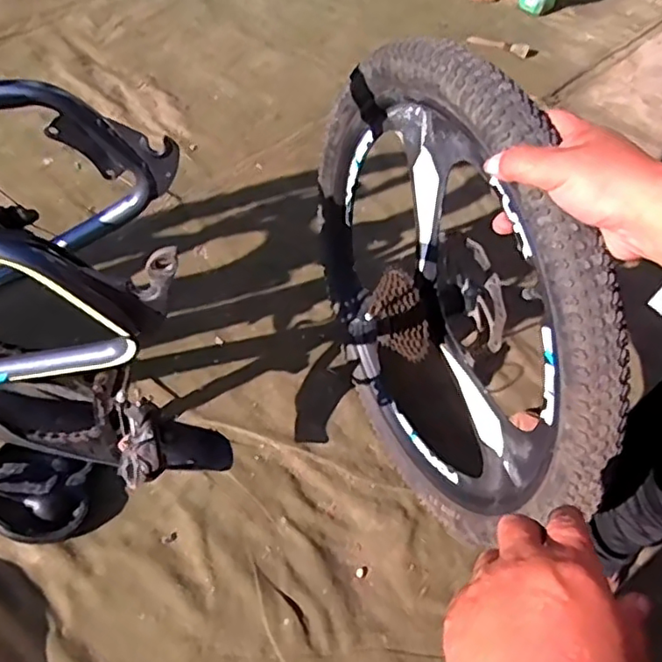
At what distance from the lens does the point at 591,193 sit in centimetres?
39.8

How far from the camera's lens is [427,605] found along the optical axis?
763 millimetres

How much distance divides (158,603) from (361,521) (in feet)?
0.897

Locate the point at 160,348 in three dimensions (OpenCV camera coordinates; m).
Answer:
(-0.264, 0.028, 0.942)

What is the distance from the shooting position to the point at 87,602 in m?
0.727

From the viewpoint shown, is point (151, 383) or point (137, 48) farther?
point (137, 48)

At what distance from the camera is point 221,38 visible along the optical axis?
1454mm

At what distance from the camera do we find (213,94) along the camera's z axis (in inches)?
51.78

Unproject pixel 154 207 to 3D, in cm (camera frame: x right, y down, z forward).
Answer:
(-32.6, -22.8, 112.5)

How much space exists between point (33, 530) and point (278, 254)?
0.576 metres

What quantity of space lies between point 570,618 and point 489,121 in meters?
0.351

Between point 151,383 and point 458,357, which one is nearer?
point 458,357

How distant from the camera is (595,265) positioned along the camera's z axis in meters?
0.423

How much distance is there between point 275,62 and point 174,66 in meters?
0.232

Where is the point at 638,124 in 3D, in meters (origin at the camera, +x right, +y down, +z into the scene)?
(0.710, -0.476, 1.404)

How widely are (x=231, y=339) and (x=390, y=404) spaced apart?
0.283 m

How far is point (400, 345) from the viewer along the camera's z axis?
66.2 centimetres

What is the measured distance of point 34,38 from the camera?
135.3 cm

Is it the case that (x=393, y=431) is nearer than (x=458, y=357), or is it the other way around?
(x=458, y=357)

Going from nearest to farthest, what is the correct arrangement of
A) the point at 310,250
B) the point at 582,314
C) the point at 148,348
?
1. the point at 582,314
2. the point at 148,348
3. the point at 310,250

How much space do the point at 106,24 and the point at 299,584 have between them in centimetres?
133.2

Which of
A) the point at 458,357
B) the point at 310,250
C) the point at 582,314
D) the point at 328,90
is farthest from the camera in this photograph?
the point at 328,90

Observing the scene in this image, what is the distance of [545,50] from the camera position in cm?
156.6
